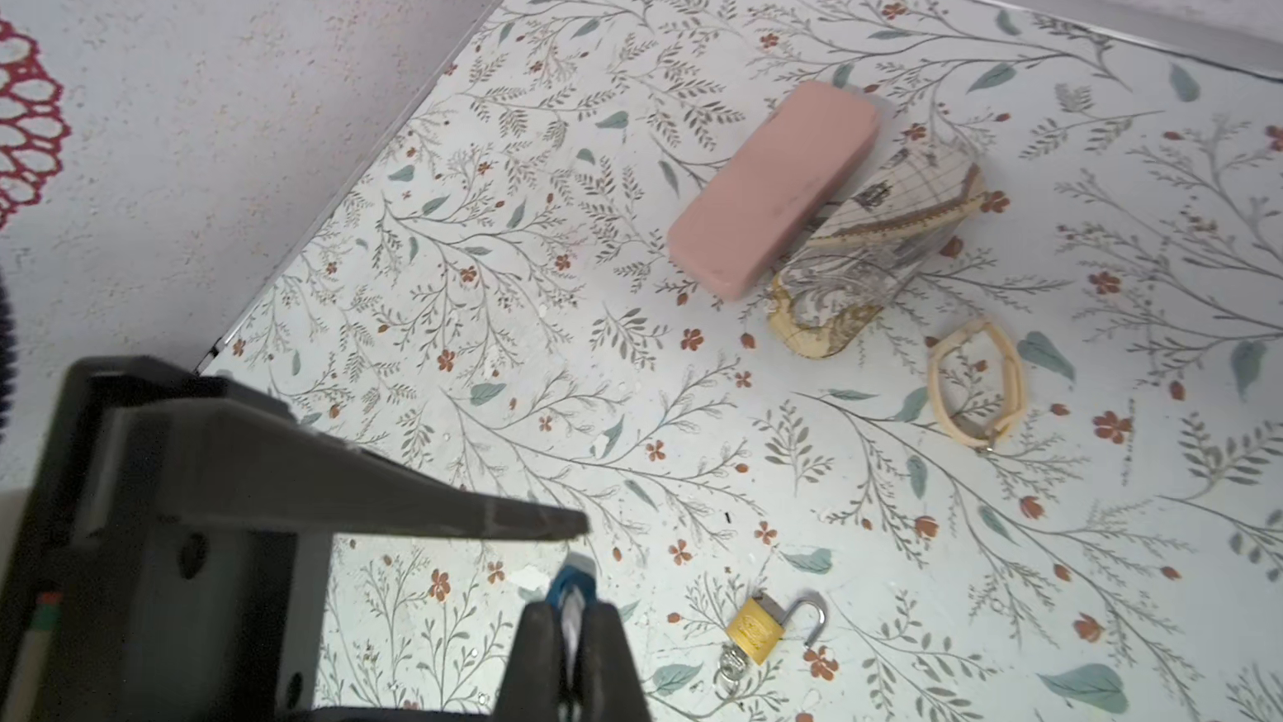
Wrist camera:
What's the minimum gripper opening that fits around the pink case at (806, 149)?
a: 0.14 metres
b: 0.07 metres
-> b
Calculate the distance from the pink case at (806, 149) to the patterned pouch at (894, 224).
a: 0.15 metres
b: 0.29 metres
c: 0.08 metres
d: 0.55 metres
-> c
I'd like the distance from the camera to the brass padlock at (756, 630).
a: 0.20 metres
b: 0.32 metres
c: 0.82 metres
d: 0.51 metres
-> b
